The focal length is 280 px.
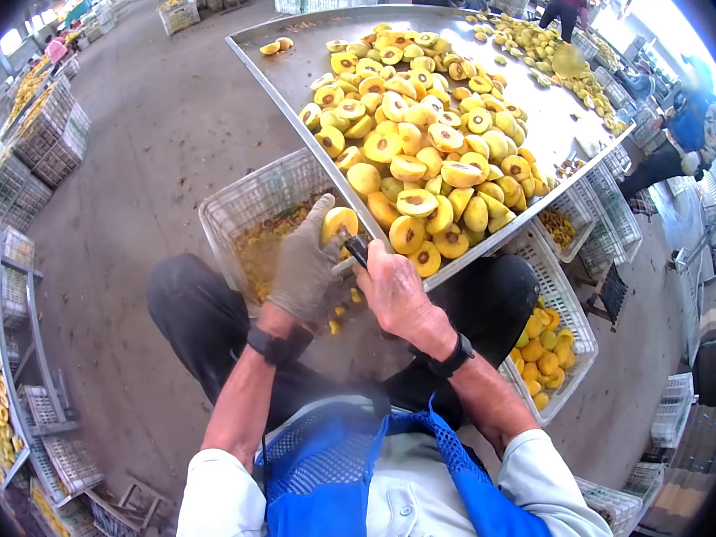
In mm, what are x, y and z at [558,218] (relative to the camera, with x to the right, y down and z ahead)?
(810, -206, 882)

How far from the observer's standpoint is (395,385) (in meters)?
0.48

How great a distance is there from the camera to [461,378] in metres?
0.32

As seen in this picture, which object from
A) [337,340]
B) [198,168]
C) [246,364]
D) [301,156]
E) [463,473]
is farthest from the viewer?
[198,168]

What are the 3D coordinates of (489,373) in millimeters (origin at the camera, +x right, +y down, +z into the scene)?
(173, 136, 311)

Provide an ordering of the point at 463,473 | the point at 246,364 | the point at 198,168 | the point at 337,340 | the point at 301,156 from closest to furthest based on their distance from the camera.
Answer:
1. the point at 463,473
2. the point at 246,364
3. the point at 301,156
4. the point at 337,340
5. the point at 198,168

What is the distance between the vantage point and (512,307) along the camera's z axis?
17.32 inches

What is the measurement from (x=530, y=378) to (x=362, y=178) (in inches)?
28.25

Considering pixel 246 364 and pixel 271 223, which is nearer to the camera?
pixel 246 364

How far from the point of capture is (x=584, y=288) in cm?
97.7

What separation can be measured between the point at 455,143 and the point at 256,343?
49.4 centimetres

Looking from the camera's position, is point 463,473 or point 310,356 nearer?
point 463,473

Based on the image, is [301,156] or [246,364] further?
[301,156]

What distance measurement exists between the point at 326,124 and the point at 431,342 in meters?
0.47

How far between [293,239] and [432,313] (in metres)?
0.20

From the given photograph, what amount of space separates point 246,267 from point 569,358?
1.07 m

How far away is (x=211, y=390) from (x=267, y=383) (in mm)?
117

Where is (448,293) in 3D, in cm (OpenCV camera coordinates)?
(17.7, 4.7, 51.4)

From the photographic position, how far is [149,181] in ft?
3.08

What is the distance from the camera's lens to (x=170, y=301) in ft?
1.11

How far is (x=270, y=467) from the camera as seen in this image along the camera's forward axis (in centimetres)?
33.7

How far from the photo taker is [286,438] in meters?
0.36

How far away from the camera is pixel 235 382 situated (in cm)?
30.1
